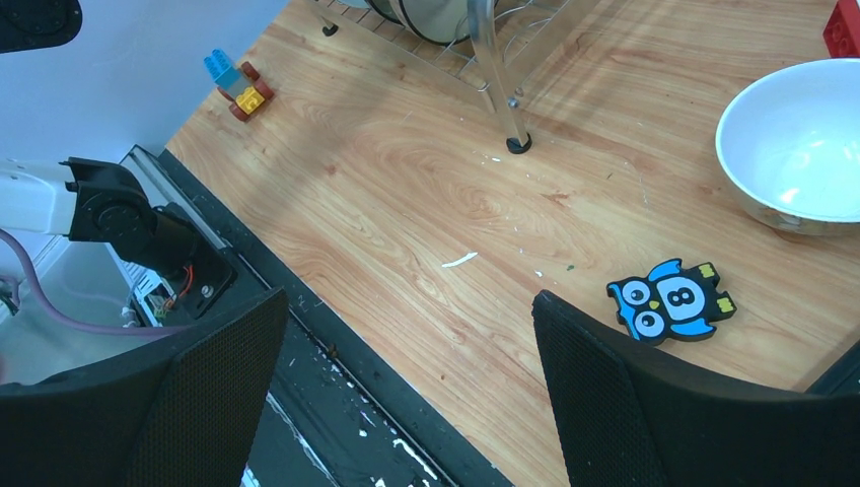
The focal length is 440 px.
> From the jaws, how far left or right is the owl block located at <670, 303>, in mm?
Right: 170 mm
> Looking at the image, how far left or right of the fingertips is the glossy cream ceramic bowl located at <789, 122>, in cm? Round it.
Right: 25 cm
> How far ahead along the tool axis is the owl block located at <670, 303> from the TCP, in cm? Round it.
8 cm
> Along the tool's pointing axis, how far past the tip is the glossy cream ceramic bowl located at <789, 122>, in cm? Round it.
17 cm
